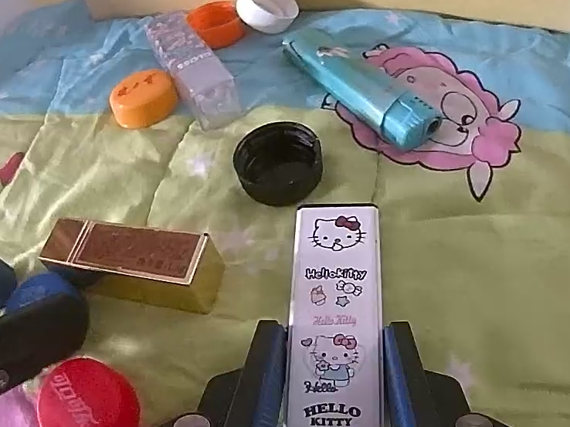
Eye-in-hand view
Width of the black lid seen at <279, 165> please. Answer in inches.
1.2 inches
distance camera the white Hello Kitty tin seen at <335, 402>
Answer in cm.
11.5 centimetres.
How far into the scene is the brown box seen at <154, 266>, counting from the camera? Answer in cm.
Depth: 13.0 centimetres.
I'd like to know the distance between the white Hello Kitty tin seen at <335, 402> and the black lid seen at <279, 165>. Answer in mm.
They're about 84 millimetres apart.
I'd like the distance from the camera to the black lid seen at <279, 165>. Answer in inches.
The depth is 6.5 inches.
